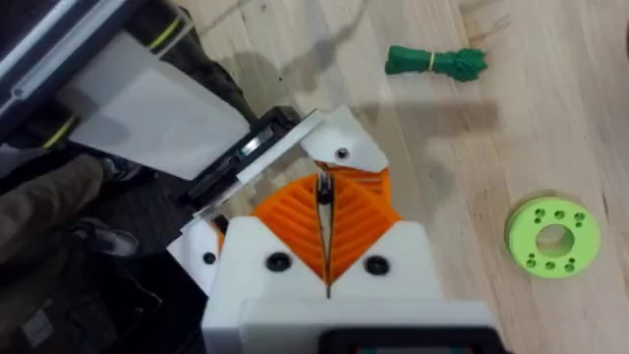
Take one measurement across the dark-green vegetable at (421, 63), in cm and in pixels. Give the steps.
Real size ≈ 10.1 cm
Opposite edges: (385, 62), (487, 66)
Apparent size = √((487 - 385)² + (66 - 62)²) = 102 px
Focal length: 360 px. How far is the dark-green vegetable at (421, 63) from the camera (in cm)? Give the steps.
Distance = focal length · real size / apparent size = 360 · 10.1 / 102 = 35.6 cm
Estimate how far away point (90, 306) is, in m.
1.43
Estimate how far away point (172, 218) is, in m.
1.43
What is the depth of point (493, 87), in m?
0.39
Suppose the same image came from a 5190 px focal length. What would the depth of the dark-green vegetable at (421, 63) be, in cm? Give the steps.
Distance = focal length · real size / apparent size = 5190 · 10.1 / 102 = 513.9 cm
